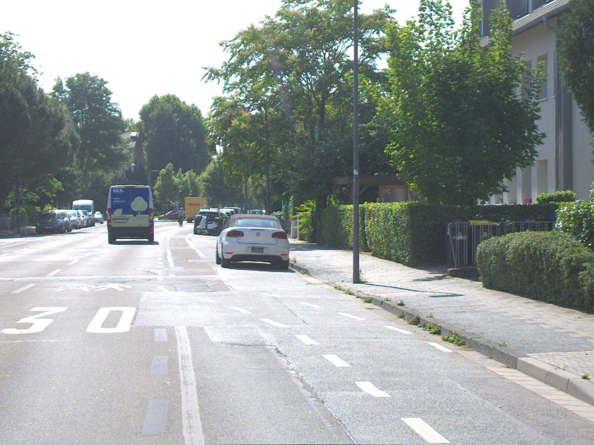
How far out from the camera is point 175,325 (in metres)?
17.3

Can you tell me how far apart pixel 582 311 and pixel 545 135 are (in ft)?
66.1

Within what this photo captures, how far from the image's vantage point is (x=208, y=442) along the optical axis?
8741 mm

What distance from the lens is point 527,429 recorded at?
9.35 meters

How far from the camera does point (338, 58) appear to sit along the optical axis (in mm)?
56826

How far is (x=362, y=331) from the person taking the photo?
16.7 meters

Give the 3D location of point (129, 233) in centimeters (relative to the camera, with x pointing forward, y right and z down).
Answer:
(5585, -734, 46)

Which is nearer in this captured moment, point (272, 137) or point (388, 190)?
point (388, 190)

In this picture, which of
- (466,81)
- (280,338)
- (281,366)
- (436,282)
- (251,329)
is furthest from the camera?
(466,81)

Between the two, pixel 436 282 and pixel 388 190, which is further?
pixel 388 190

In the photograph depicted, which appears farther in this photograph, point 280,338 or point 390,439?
point 280,338

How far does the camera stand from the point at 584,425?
9.70 meters

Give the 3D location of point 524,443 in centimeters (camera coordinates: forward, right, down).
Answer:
(874, 156, 151)

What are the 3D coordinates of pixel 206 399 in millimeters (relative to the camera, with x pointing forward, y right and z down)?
(10600, -756, 1468)

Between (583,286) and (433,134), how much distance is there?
42.5ft

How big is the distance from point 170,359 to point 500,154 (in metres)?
18.2

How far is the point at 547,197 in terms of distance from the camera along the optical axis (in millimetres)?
37452

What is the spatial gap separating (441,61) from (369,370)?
19349mm

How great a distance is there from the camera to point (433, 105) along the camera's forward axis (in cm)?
3013

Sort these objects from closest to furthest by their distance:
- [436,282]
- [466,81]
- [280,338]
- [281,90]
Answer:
1. [280,338]
2. [436,282]
3. [466,81]
4. [281,90]

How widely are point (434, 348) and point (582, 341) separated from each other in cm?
170

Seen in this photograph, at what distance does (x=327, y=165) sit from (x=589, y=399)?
3857cm

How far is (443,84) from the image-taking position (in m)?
30.4
